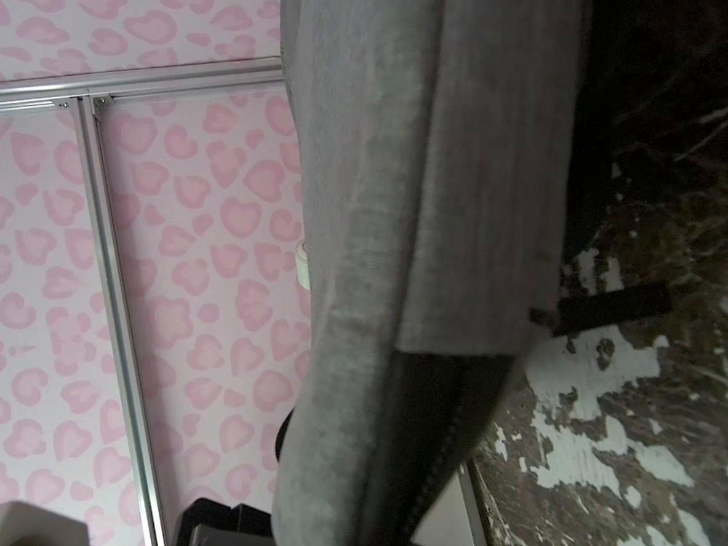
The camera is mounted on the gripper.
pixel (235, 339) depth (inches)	28.6
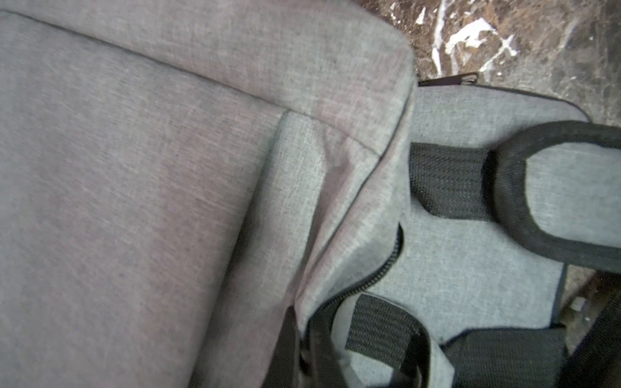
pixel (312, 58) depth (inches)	3.0
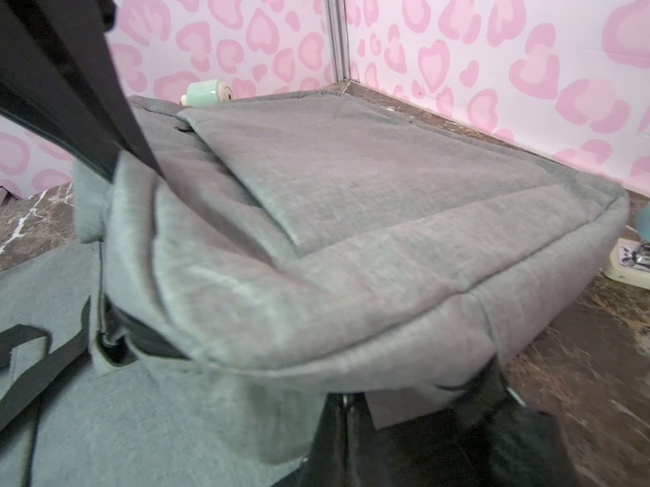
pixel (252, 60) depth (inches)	24.5
